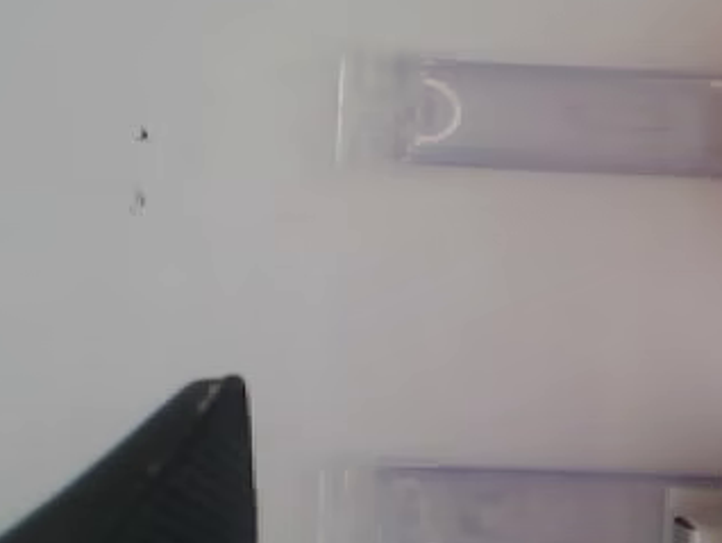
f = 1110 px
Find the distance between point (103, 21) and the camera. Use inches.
Around 14.1 in.
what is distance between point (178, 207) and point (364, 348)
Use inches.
Around 2.9 in, point to point.
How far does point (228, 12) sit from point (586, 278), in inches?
~5.6 in
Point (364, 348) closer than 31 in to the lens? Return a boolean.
True
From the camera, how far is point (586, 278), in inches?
Maybe 13.8 in.
